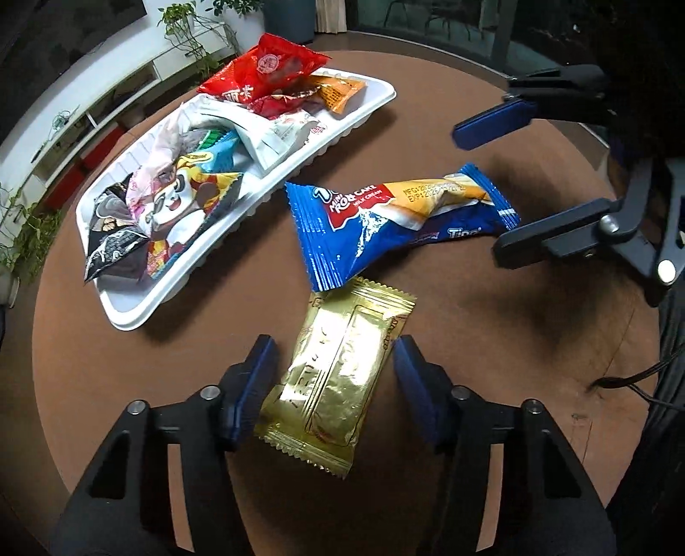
Under 80 mm from the camera, the spot at (349, 222)? (Y/N)
N.
Distance between the spot at (363, 308) and the spot at (509, 162) please
No need to be exact.
160 mm.
Work out how far the spot at (248, 298) is from the camera's viewpoint. No need to be exact.
123 mm.
How far is the spot at (363, 308) from me, looking through this camera? No need to be exact.
116 mm.
Need depth of the spot at (509, 162) from the camera. No need to be exact.
154 mm.
Find the depth of the spot at (478, 153). No need to be exact.
157 mm.
Range to the spot at (410, 482)? No need to be exact.
83 mm.
what's the real distance the spot at (478, 153) to the spot at (410, 482)
No need to be exact.
205 mm.
